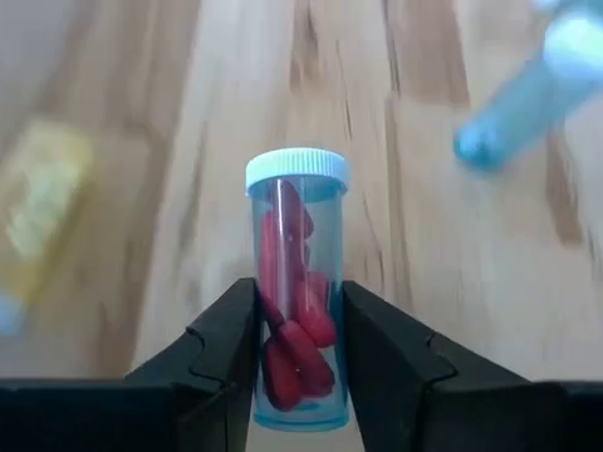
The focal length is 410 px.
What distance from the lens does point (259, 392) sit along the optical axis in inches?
3.53

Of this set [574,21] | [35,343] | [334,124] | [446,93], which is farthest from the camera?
[446,93]

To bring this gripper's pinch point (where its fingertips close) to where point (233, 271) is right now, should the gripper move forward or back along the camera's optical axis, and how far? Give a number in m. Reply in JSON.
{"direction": "forward", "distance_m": 0.030}

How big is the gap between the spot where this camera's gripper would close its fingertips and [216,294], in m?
0.039

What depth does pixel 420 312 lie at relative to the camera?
0.151 meters

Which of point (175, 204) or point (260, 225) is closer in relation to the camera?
point (260, 225)

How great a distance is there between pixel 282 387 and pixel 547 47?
0.132 m

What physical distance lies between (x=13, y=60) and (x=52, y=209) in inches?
2.72

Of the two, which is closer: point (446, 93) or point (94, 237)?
point (94, 237)

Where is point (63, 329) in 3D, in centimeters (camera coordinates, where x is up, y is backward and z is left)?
(-3.2, -12.0, 7.4)

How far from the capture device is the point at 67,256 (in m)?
0.129

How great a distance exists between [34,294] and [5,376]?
25 mm

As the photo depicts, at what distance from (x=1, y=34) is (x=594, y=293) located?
0.262 metres

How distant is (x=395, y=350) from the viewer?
7.0cm

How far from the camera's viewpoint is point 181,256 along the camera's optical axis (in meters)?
0.138

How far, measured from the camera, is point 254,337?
0.084 meters

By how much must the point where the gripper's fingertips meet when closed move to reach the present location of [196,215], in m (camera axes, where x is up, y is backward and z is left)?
(0.024, -0.035, 0.039)

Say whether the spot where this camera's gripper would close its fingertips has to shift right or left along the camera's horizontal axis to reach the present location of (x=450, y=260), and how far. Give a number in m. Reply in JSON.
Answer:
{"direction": "right", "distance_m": 0.057}

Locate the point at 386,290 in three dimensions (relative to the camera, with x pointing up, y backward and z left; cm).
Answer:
(-2.4, -15.1, -3.0)

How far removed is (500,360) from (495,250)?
0.142ft

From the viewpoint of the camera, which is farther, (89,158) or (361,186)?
(361,186)

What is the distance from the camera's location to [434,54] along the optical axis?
0.679ft

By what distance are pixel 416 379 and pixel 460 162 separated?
140 millimetres

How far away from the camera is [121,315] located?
126 mm

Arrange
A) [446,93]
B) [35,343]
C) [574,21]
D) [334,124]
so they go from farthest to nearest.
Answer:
[446,93], [334,124], [574,21], [35,343]

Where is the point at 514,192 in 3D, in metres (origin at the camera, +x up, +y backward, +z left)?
(0.014, -0.184, -0.092)

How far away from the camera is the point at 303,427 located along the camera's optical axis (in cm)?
8.7
